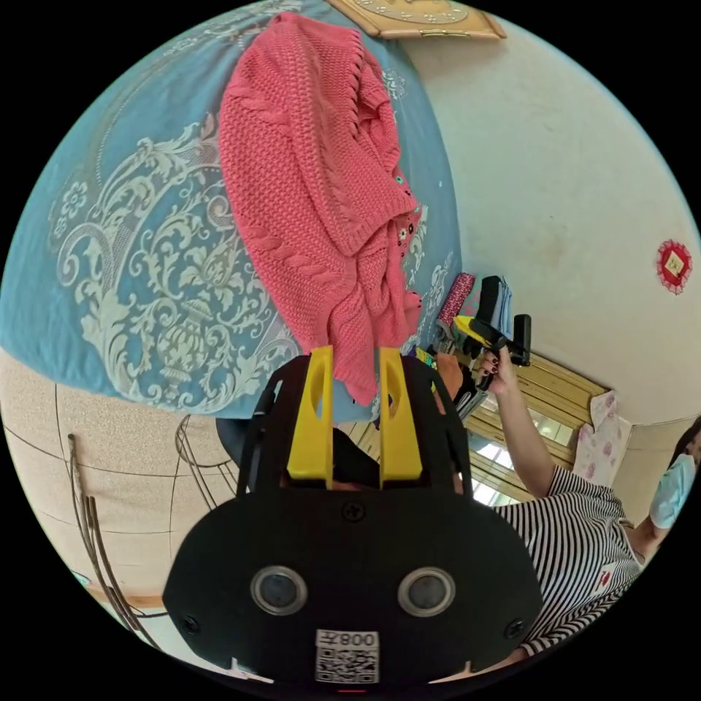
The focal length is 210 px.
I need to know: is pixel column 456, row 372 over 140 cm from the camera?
no
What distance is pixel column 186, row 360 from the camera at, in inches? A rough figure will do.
about 8 in
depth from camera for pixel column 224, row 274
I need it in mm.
about 206 mm
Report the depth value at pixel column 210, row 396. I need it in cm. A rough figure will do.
about 25 cm
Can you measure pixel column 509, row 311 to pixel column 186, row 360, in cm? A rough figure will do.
about 102 cm
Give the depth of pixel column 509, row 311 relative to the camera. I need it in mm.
about 714 mm
